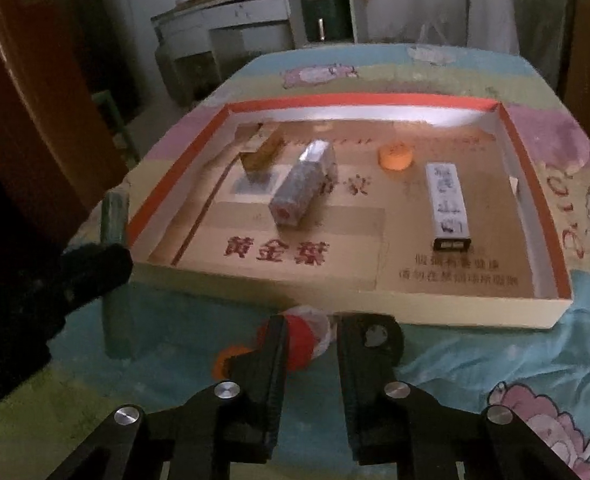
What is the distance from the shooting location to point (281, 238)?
9.43 inches

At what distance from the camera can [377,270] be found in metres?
0.204

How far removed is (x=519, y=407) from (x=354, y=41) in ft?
5.775

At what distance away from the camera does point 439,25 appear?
3.431ft

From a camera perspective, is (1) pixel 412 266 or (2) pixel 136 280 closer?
(1) pixel 412 266

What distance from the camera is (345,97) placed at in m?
0.317

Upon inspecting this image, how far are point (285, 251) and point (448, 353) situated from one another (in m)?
0.127

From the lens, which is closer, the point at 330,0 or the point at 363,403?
the point at 363,403

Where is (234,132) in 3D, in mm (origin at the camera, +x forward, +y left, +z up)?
(369, 71, 124)

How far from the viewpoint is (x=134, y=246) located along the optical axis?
0.805 feet

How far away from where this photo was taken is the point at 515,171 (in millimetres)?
224

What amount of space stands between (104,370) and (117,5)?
2989 mm

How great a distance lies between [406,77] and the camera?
15.93 inches

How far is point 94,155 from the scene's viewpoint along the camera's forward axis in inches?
12.89

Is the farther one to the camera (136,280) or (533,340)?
(136,280)

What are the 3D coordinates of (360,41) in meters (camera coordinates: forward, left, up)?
(1.506, -0.330, 1.040)

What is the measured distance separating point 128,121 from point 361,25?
1.970m

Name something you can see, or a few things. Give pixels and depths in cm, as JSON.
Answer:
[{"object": "white oblong box", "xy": [447, 206], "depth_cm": 20.9}, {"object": "patterned cloth", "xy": [510, 355], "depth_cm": 14.4}, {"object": "orange cap", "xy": [397, 157], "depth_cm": 25.5}, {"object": "red cap", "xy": [300, 345], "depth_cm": 16.2}, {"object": "silvery carton", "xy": [302, 185], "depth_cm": 24.2}, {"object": "small tan box", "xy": [262, 155], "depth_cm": 30.0}]
